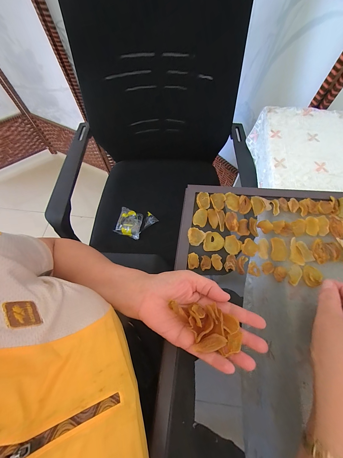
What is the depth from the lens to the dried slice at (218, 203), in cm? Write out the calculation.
Edges: (217, 193), (217, 210)
Physical size across the line of sight ~ 3.2 cm
Size in pixels = 210 - 193 = 17 px
Focal length ~ 200 px
Distance from the camera = focal length * physical size / size in pixels = 200 * 3.2 / 17 = 37.6 cm
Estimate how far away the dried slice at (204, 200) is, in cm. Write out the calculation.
Edges: (203, 192), (203, 208)
Physical size across the line of sight ~ 3.1 cm
Size in pixels = 208 - 192 = 16 px
Distance from the camera = focal length * physical size / size in pixels = 200 * 3.1 / 16 = 38.8 cm
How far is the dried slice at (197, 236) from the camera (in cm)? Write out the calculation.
Edges: (194, 227), (195, 246)
Physical size across the line of sight ~ 3.3 cm
Size in pixels = sqrt((195 - 194)**2 + (246 - 227)**2) = 19 px
Distance from the camera = focal length * physical size / size in pixels = 200 * 3.3 / 19 = 34.7 cm
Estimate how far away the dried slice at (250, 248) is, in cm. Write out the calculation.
Edges: (243, 243), (256, 252)
Physical size across the line of sight ~ 2.7 cm
Size in pixels = sqrt((256 - 243)**2 + (252 - 243)**2) = 16 px
Distance from the camera = focal length * physical size / size in pixels = 200 * 2.7 / 16 = 33.8 cm
